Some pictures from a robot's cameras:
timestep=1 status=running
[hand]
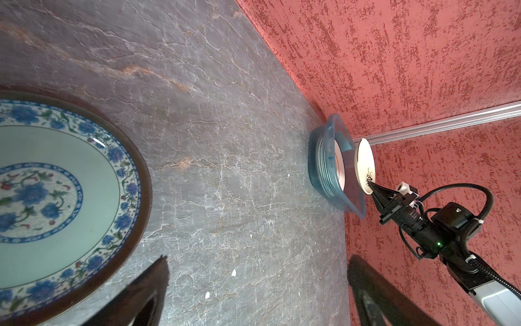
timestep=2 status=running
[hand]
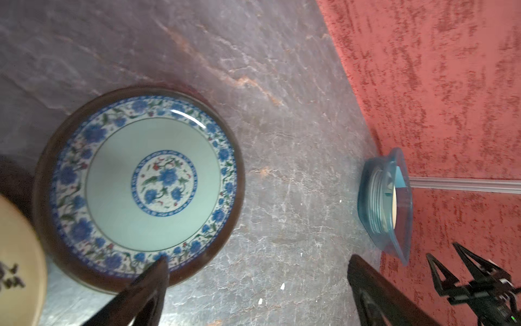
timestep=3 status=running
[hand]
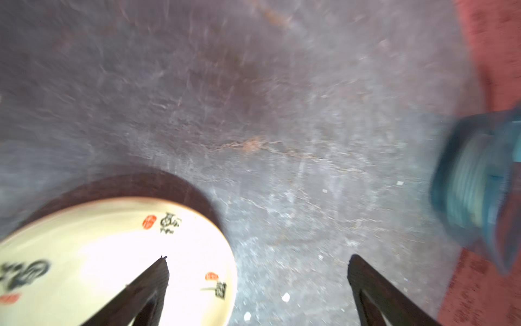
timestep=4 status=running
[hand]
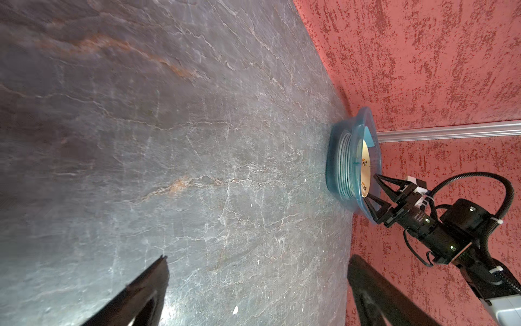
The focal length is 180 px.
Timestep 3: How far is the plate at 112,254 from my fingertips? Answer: 100 millimeters away.
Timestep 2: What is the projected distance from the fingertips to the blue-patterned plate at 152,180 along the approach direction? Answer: Around 73 millimeters to go.
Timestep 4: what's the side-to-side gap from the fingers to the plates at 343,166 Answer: My estimate is 210 millimeters right.
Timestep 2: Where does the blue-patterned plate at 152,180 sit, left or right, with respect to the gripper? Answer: Pretty sure it's left.
